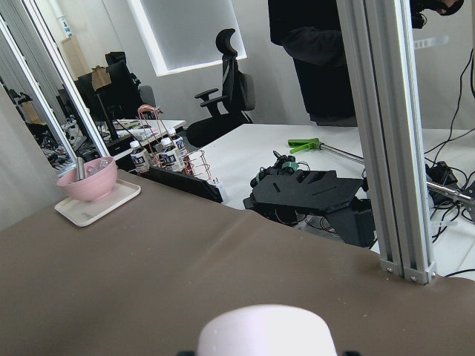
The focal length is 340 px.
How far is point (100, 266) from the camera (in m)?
0.776
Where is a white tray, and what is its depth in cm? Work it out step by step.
Position in the image: (82, 213)
Endpoints: (66, 217), (132, 184)
Span in pixels = √((132 - 66)² + (217 - 184)²) = 74 px
Physical span ≈ 22.9 cm
Depth = focal length · physical span / span in pixels = 340 · 22.9 / 74 = 105.2 cm
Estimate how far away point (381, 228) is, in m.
0.474
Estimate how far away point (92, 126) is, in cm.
131.7
